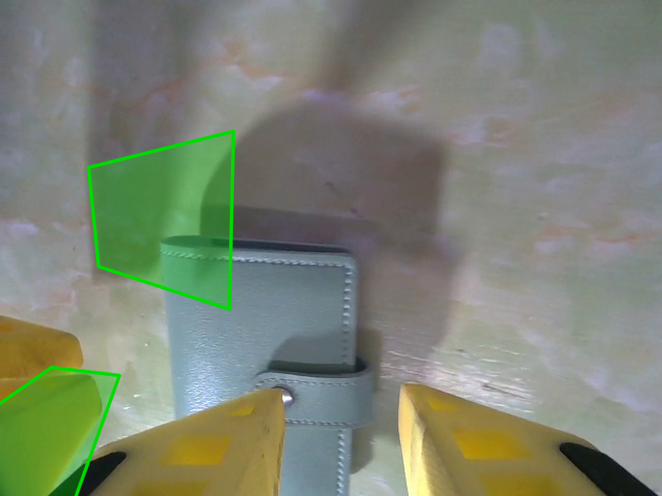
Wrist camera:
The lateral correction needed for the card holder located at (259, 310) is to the left.
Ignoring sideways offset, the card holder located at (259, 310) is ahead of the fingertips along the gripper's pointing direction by 5.1 cm.
